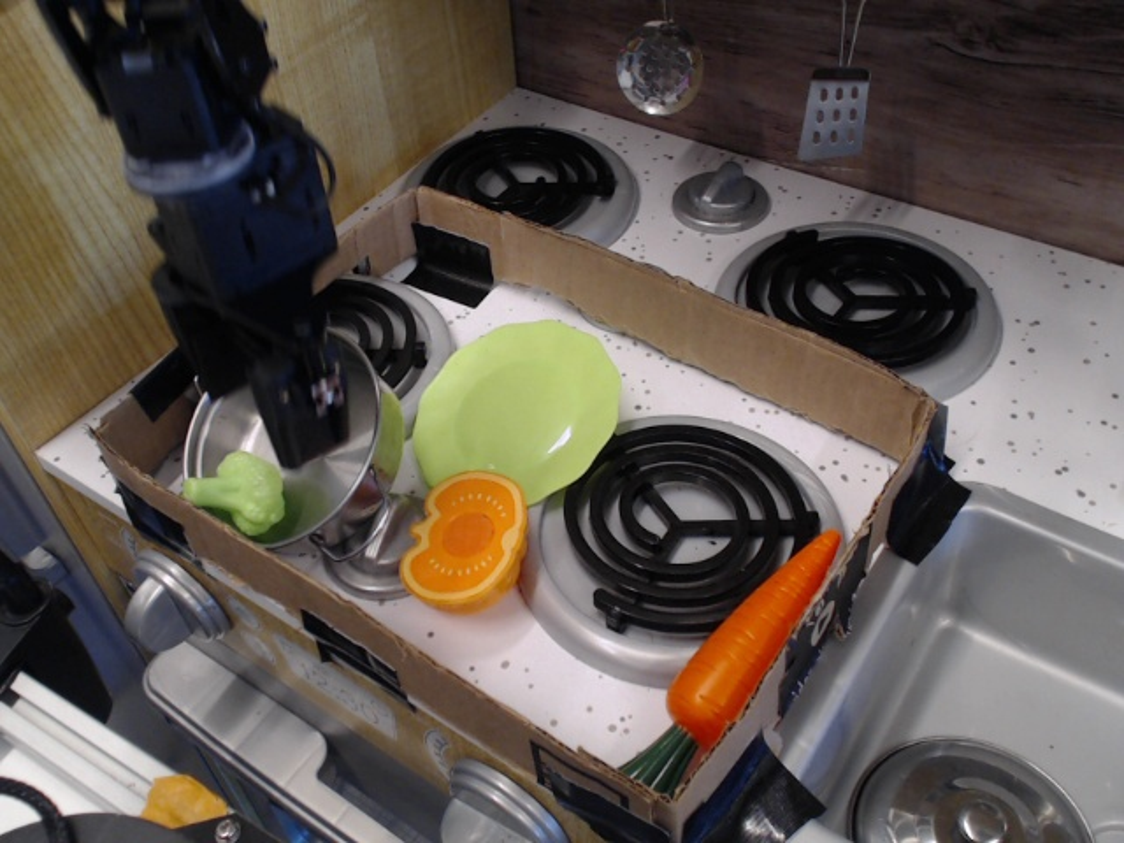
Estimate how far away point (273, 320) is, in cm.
33.4
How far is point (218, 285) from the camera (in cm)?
33.8
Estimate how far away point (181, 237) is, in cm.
33.5
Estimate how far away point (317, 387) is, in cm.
33.8
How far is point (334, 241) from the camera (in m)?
0.361
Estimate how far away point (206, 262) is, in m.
0.332
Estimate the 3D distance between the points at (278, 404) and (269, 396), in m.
0.004
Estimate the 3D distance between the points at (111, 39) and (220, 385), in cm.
14.1
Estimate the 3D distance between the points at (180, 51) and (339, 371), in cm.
10.9
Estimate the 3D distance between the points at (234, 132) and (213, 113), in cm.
1.6
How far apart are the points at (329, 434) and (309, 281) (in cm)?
5.9
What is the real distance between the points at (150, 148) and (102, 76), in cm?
2.3
